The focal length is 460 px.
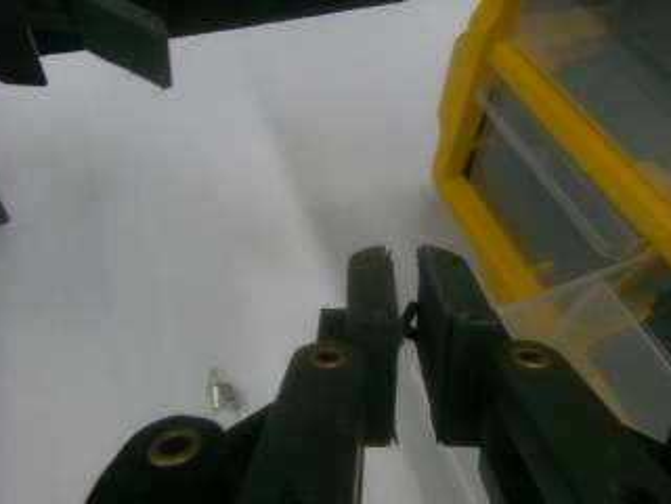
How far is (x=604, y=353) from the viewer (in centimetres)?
17.5

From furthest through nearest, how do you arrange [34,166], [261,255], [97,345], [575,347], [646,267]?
1. [34,166]
2. [261,255]
3. [97,345]
4. [575,347]
5. [646,267]

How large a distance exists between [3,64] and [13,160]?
16.8cm

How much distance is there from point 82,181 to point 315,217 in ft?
0.53

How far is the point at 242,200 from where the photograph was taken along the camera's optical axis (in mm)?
313

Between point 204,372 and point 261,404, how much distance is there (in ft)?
0.12

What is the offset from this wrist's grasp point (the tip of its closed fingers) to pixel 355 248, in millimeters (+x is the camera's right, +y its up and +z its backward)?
(-2, 9, -181)

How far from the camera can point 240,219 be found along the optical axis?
0.997 ft

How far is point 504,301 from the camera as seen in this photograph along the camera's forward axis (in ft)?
0.86

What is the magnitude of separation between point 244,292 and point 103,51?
14.3 centimetres

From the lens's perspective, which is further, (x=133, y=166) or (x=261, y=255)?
(x=133, y=166)

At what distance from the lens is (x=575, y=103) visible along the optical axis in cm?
18.9

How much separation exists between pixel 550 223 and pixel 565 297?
0.08 meters

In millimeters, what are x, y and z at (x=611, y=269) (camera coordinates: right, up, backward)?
(101, -7, -161)

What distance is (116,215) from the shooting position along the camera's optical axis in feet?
1.00

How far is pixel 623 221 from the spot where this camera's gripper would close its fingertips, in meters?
0.12

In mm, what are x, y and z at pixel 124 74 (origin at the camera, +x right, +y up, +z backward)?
(-173, 146, -382)

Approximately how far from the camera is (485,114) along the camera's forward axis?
25.1 centimetres

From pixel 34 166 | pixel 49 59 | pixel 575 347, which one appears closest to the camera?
pixel 575 347

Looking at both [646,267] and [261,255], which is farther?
[261,255]

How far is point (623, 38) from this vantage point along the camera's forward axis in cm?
16.4

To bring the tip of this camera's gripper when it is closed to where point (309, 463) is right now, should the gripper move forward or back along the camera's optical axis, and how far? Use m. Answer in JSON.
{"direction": "back", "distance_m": 0.063}

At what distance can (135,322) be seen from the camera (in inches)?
10.33

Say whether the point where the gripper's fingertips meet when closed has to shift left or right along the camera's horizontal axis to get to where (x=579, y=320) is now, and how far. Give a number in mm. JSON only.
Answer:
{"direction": "right", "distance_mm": 86}

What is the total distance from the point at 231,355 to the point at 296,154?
0.16 meters

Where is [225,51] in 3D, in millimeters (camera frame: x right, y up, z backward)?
(-96, 176, -404)

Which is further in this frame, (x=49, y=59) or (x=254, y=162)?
(x=49, y=59)
